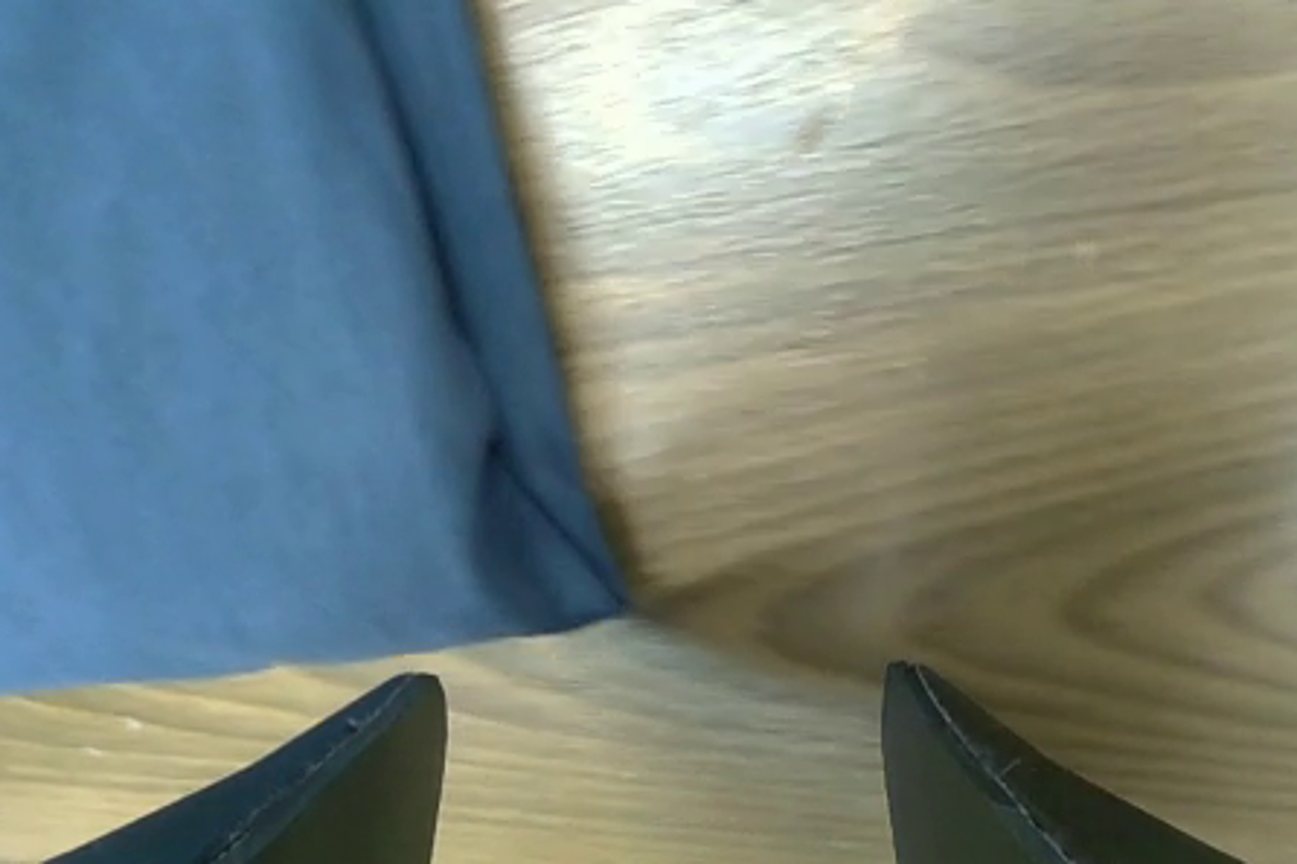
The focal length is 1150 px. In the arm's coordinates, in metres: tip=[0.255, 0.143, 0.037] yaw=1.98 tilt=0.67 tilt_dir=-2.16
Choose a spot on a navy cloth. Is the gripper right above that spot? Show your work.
Navy cloth: at (161, 376)
Spot straight below the gripper: (695, 660)
Offset right in the picture ≈ -0.079 m
Offset up in the picture ≈ 0.037 m
Picture right, in the arm's axes = (cos(yaw), sin(yaw)) = (cos(1.98), sin(1.98)) = (-0.398, 0.917)
Picture up, in the arm's axes = (-sin(yaw), cos(yaw)) = (-0.917, -0.398)
Move = offset right · picture right + offset up · picture up = -0.079 · (-0.398, 0.917) + 0.037 · (-0.917, -0.398) = (-0.002, -0.087) m
Target = tip + move = (0.255, 0.143) + (-0.002, -0.087) = (0.253, 0.056) m
Distance to move = √((-0.002)² + (-0.087)²) = 0.087 m
Lined up (within 0.02 m)? 0.087 ≥ 0.02, so no
